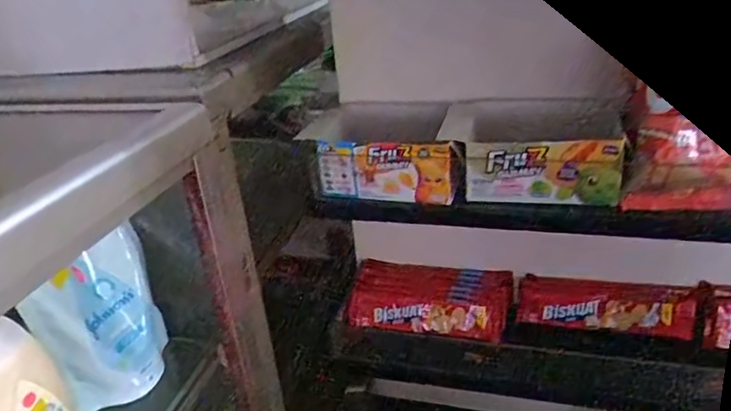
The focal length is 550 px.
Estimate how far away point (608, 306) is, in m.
0.68
